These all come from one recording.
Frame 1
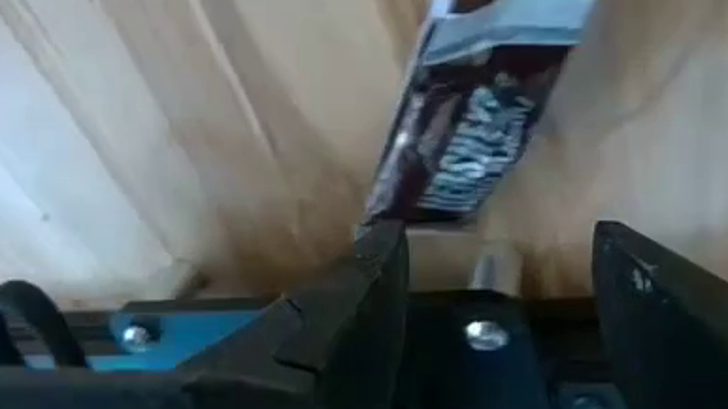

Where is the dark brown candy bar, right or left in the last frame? right
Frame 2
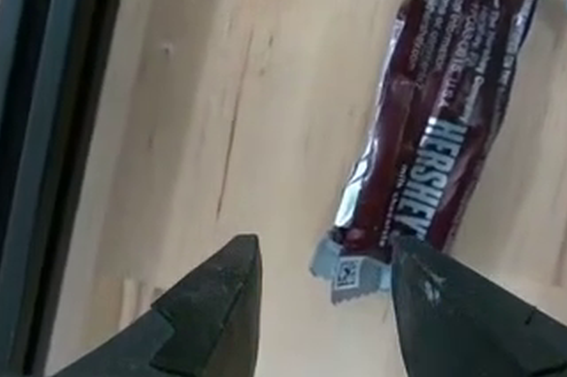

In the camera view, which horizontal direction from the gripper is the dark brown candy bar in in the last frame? right
